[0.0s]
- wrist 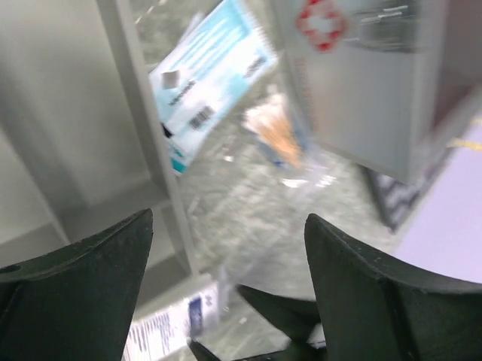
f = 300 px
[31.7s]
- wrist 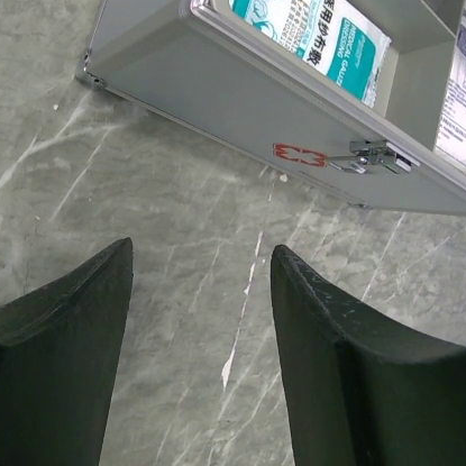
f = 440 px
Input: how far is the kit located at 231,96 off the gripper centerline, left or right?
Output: Right: 1.1 cm.
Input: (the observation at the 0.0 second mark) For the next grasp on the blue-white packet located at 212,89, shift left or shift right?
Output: Left.
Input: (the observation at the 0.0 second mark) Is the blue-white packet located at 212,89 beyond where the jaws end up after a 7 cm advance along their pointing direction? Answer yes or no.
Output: Yes.
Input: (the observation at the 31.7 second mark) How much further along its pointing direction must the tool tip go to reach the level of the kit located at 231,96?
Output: 8.1 cm.
